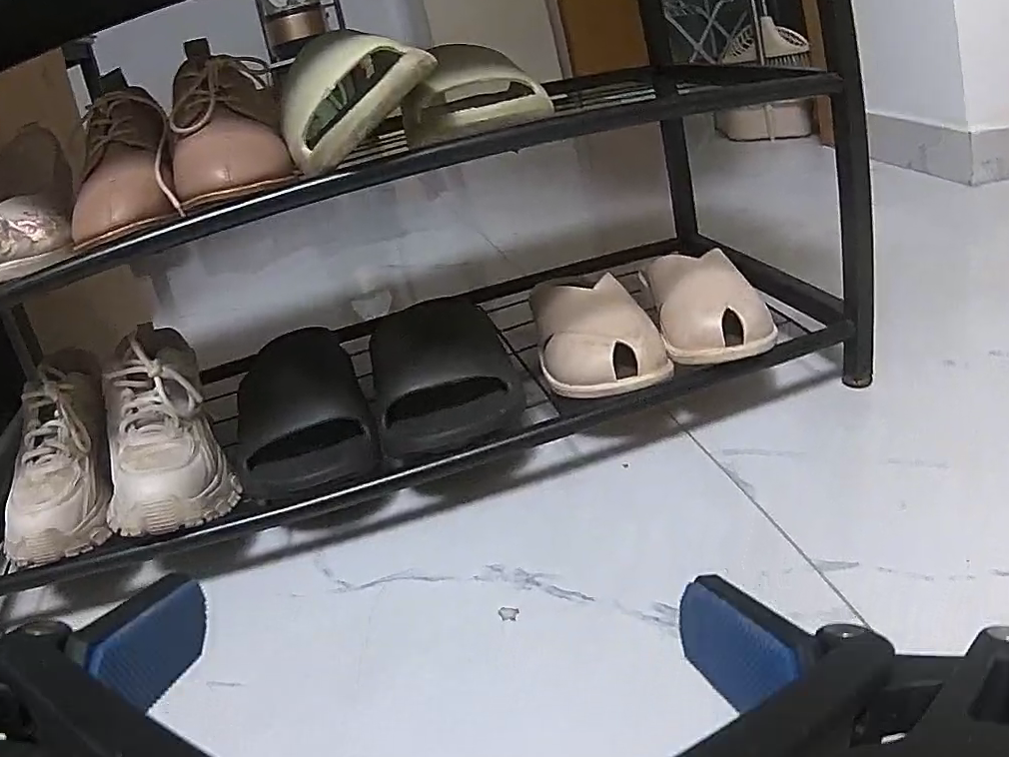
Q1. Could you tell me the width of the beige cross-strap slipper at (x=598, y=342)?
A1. roughly 9.9 centimetres

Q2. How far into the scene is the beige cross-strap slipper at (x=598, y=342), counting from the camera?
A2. The depth is 58.5 centimetres.

